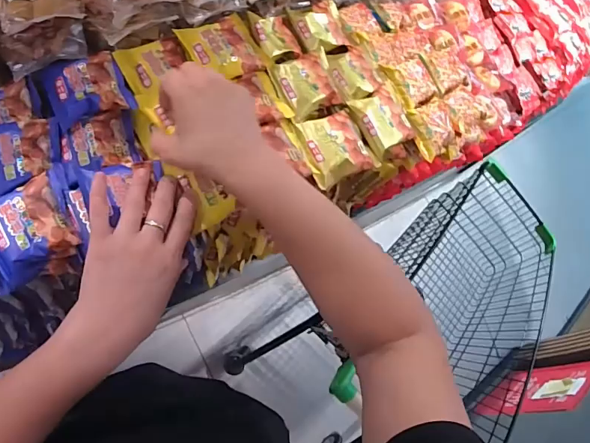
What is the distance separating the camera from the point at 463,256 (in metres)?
1.429

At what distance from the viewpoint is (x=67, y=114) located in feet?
1.338

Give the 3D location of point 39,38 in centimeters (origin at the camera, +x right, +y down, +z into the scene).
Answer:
(-26.4, -19.3, 40.0)

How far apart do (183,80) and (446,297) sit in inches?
48.26

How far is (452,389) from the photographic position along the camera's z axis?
364mm

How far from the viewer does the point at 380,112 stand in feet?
1.832

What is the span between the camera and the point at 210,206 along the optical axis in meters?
0.443

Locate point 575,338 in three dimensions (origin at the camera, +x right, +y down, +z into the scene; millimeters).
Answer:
(1162, 490, 1566)

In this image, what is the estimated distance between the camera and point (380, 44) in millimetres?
619

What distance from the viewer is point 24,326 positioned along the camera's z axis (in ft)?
1.565

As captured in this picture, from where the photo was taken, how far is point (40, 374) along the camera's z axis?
31.8 centimetres

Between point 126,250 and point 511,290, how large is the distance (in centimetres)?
126.5

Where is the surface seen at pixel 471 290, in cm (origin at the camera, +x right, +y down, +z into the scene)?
(58.7, 23.3, 142.2)

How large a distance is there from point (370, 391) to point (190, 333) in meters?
1.219

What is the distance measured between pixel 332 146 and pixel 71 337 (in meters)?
0.344

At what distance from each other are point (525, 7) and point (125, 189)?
3.299 feet

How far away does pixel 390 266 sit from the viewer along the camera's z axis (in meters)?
0.401
